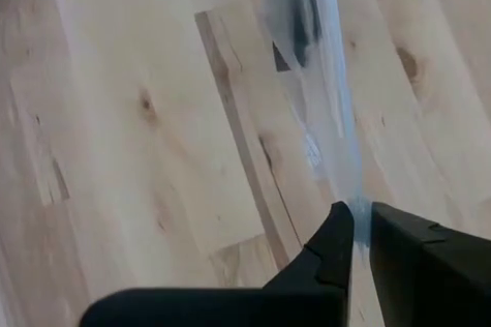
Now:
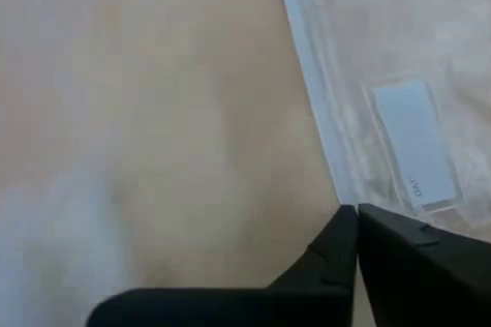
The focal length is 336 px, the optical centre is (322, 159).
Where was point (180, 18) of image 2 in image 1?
out of view
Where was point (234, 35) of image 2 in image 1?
out of view
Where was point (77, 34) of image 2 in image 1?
out of view
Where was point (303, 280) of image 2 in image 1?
on the gripper
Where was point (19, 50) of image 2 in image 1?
out of view
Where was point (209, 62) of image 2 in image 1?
out of view
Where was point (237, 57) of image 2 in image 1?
out of view
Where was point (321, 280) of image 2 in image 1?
on the gripper
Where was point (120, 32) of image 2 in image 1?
out of view
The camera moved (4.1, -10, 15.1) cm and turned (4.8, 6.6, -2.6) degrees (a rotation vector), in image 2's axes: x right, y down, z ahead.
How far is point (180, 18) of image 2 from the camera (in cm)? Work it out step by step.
In image 1: out of view, so can't triangulate
Estimated depth ≈ 11.5 cm
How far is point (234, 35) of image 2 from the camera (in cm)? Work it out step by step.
In image 1: out of view, so can't triangulate
Estimated depth ≈ 11.7 cm
